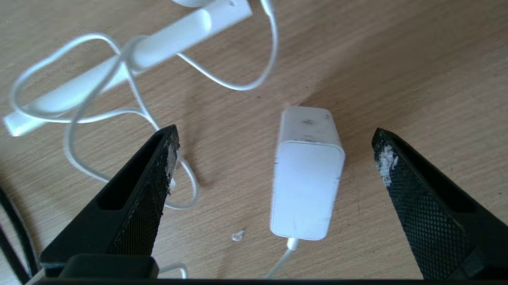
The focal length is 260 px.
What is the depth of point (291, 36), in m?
0.15
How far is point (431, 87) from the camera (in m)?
0.14
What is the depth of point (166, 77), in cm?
16.1
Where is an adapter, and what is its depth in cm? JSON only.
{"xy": [307, 173], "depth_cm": 10.6}
